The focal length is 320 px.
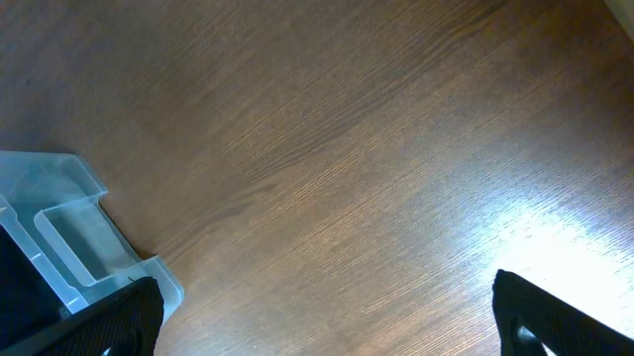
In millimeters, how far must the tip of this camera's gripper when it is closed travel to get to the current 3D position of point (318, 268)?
299

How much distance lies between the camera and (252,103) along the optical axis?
0.37 meters

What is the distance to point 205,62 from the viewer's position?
0.37 metres

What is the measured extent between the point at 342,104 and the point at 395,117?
60 millimetres

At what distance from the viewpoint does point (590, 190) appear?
1.085 ft

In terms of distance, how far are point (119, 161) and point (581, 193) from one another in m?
0.53

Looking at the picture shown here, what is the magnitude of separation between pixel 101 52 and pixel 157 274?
0.924 feet

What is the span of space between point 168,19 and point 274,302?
36.1cm

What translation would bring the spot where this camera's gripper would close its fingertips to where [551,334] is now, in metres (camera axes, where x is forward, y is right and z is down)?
(-0.025, 0.052, 0.000)

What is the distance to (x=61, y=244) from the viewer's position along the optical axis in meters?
0.33

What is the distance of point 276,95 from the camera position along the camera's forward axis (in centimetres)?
36.5

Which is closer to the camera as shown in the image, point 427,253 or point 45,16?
point 427,253

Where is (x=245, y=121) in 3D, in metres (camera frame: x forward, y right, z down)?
(0.373, -0.080, -0.065)

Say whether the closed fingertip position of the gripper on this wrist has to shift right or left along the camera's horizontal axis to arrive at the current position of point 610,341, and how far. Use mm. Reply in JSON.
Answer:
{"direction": "right", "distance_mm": 55}

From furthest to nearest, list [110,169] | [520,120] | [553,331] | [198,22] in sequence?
[110,169]
[198,22]
[520,120]
[553,331]

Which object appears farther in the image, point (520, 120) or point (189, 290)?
point (189, 290)

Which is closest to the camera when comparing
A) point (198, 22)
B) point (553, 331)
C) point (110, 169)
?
point (553, 331)

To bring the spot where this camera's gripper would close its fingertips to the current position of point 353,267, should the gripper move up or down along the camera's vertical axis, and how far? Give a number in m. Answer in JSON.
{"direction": "down", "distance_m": 0.072}

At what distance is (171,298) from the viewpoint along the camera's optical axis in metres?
0.41

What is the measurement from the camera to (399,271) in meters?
0.37

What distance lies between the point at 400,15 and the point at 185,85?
0.25 metres

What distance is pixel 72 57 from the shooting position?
395 mm

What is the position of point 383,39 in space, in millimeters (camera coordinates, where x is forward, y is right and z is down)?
(341, 74, -147)

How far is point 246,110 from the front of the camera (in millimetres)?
372

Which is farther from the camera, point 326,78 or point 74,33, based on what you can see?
point 74,33

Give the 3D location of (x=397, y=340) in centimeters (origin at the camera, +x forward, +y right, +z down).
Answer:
(38.2, 10.0, 19.6)

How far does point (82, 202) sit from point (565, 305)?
1.552 feet
